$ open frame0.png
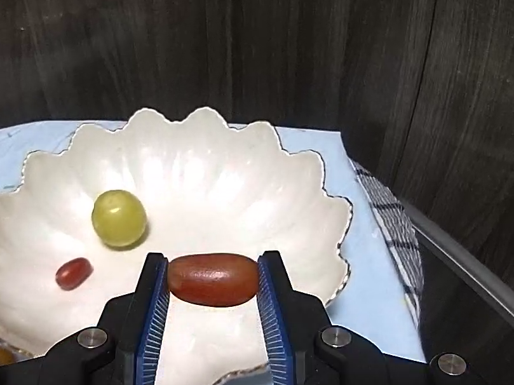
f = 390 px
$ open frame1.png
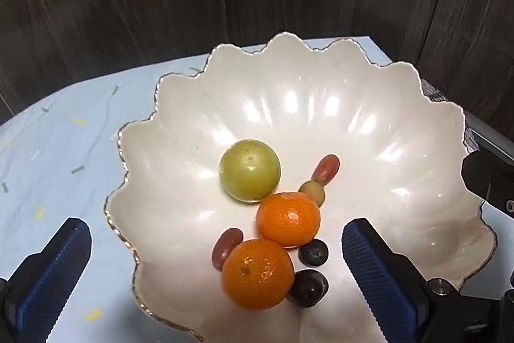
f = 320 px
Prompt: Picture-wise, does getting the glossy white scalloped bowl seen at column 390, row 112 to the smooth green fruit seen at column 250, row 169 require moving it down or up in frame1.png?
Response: down

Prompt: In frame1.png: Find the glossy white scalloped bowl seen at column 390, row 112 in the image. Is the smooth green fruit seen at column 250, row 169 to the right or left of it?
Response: left

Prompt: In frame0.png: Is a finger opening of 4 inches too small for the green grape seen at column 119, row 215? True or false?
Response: false

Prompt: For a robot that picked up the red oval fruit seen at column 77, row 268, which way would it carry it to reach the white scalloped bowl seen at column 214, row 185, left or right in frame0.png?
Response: right

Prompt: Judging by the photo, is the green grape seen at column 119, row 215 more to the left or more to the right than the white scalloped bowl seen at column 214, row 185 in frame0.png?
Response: left

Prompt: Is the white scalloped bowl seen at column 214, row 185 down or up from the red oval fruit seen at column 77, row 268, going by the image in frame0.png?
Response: up

